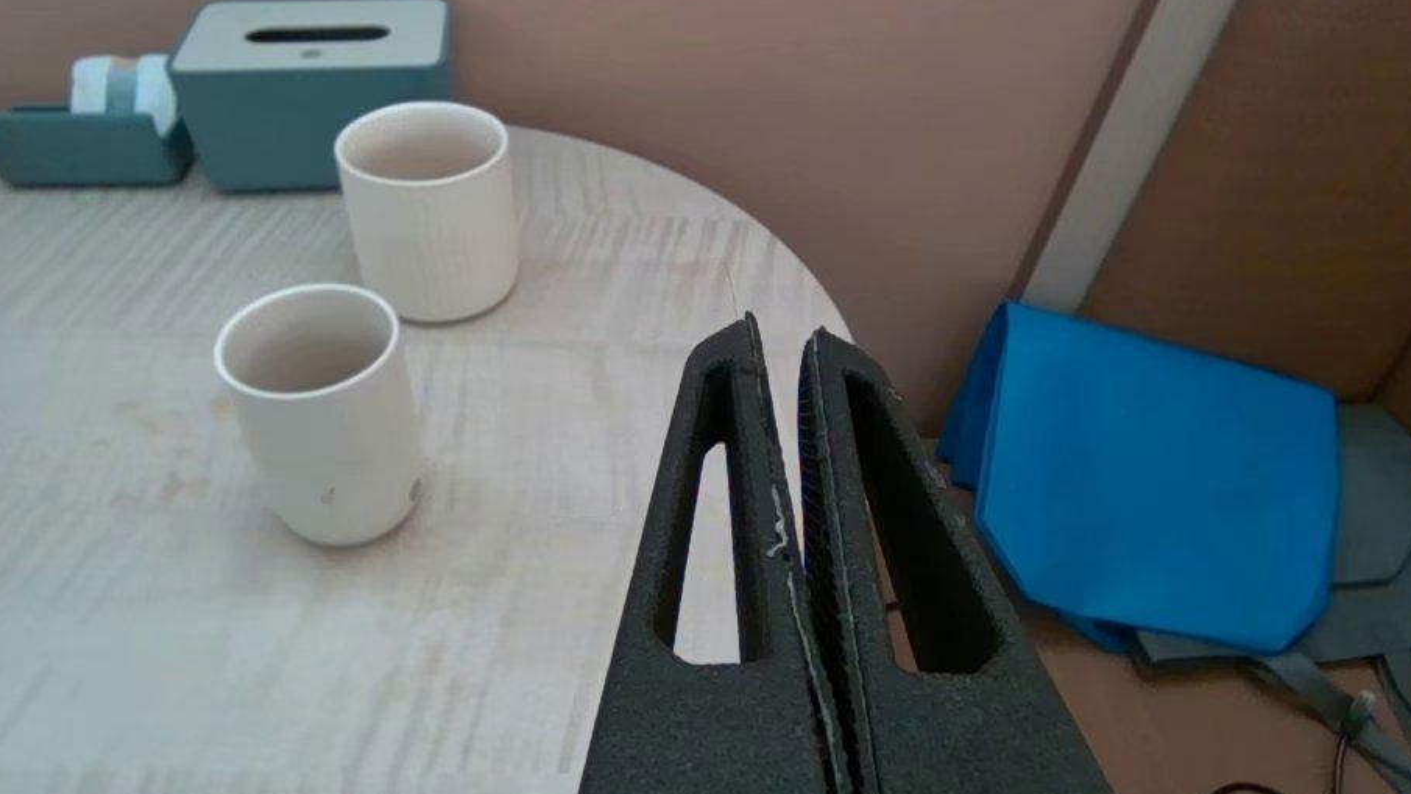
**Question:** If the white mug were slid sideways to the nearer side edge of the photo, which edge would it reach, left or right?
**Answer:** left

**Question:** If you stood in front of the camera looking at it, would the white mug be on your right?
**Answer:** yes

